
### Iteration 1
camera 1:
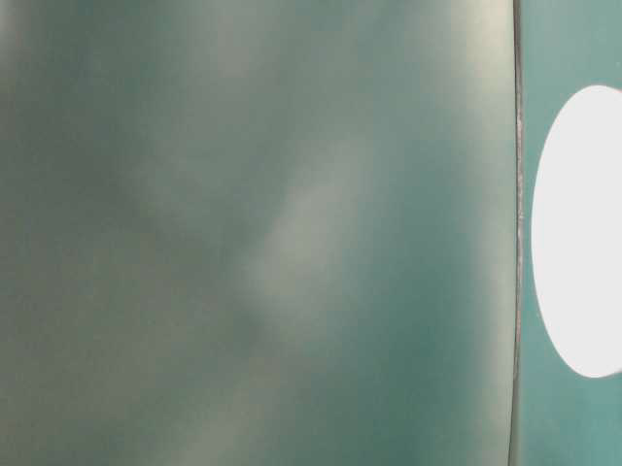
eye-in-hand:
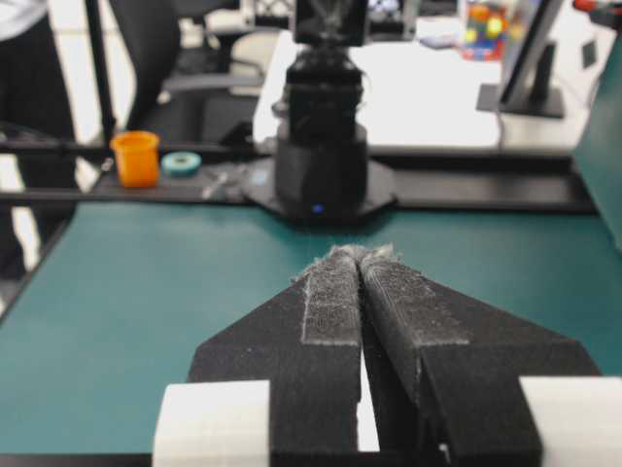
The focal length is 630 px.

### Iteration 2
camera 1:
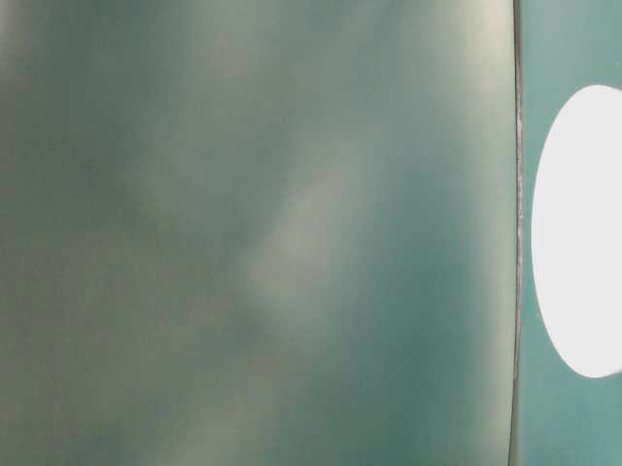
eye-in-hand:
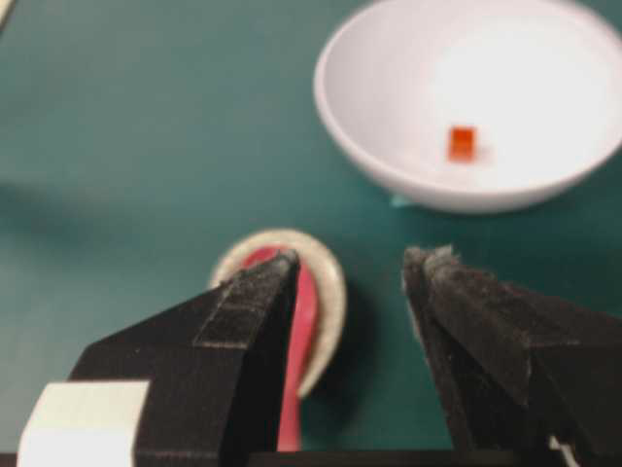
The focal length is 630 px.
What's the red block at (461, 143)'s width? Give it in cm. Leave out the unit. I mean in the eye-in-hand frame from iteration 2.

1.3

